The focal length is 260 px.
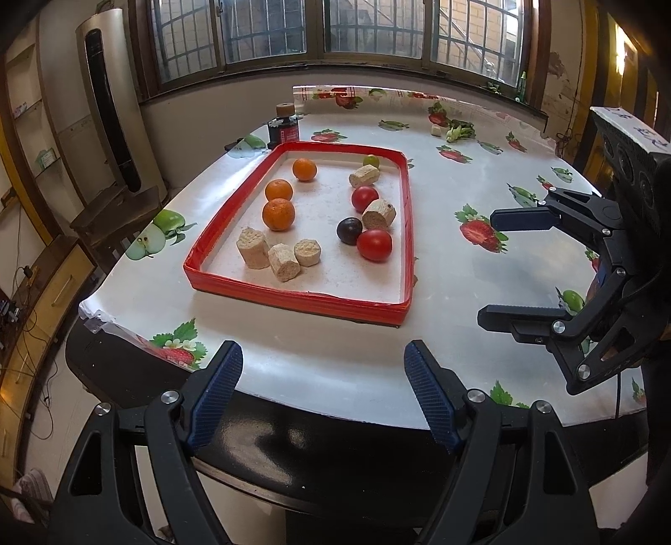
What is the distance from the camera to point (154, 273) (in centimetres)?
24.6

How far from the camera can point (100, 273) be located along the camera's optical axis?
1253mm

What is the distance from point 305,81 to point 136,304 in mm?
1468

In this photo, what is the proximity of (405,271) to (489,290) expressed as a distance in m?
0.10

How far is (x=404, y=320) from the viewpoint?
0.21m

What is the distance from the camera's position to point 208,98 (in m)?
1.29

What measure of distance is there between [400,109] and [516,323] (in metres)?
0.71

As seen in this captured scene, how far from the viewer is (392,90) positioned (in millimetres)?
526

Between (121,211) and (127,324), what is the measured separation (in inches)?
46.46

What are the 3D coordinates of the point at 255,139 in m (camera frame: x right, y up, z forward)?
(-0.133, 0.269, 0.450)

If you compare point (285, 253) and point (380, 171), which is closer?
point (285, 253)

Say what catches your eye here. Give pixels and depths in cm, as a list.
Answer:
- leafy green scrap (459, 131): 49.8 cm
- small green fruit (371, 160): 35.8 cm
- dark plum (349, 231): 25.5 cm
- red-rimmed tray (294, 296): 19.4 cm

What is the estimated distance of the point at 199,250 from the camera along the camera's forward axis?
0.781ft

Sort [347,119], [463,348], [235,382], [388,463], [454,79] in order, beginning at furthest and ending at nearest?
[454,79] > [347,119] > [463,348] > [388,463] > [235,382]

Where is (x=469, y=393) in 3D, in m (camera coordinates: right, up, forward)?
(0.051, -0.040, 0.071)

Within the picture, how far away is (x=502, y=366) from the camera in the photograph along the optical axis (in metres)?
0.17

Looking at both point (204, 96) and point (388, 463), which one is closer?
point (388, 463)

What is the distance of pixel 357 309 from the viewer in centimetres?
19.2
